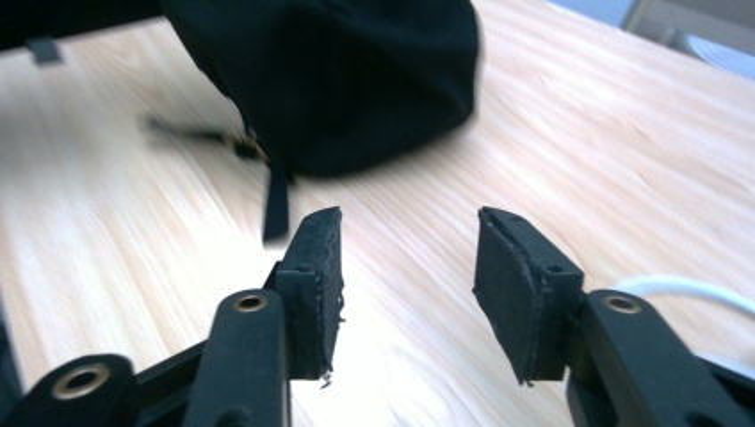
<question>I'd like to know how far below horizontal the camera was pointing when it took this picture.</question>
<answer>Approx. 49 degrees.</answer>
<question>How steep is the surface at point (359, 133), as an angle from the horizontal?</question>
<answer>Approx. 71 degrees.</answer>
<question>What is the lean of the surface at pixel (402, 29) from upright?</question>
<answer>Approx. 66 degrees.</answer>
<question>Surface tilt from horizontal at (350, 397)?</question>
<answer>Approx. 0 degrees.</answer>
